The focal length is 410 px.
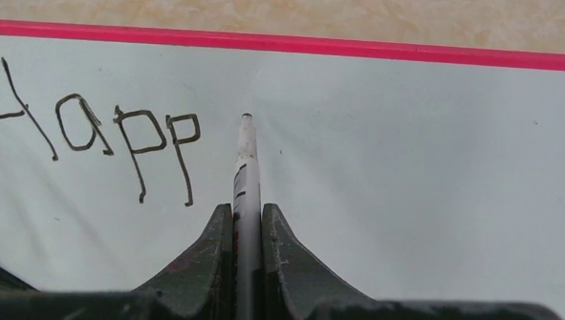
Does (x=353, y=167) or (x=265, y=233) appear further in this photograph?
(x=353, y=167)

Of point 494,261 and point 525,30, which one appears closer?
point 494,261

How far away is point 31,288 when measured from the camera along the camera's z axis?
0.974ft

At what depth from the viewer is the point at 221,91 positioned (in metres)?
0.192

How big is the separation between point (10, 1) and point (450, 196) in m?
0.512

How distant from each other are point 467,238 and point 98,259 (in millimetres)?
232

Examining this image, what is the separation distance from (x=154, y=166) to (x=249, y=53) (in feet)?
0.281

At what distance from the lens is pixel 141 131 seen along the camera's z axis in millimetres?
208

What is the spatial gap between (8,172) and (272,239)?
0.204 m

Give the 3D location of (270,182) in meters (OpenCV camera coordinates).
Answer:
(-0.007, 0.012, 0.223)

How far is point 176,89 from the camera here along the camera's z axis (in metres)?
0.193

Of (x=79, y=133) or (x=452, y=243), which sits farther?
(x=452, y=243)

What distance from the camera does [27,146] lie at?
21.8 cm

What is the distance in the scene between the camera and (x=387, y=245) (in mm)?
245

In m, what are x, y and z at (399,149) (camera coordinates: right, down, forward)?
(0.057, -0.005, 0.206)

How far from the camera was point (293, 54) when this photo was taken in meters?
0.180

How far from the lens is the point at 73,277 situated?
0.286 m
